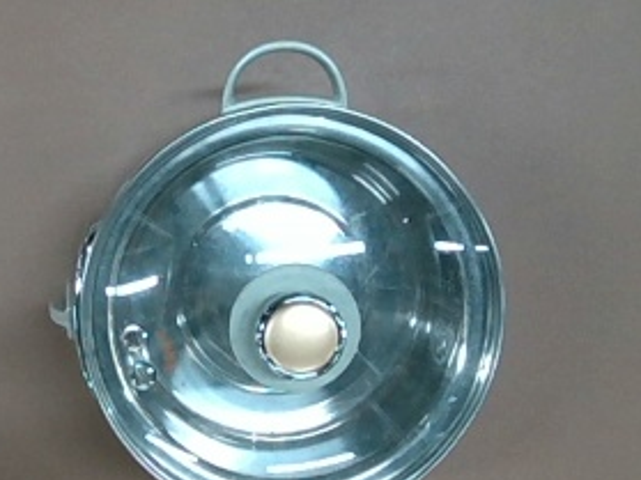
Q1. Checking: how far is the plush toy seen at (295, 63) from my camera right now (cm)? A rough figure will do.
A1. This image doesn't seem to have a plush toy in it.

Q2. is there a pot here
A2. Yes.

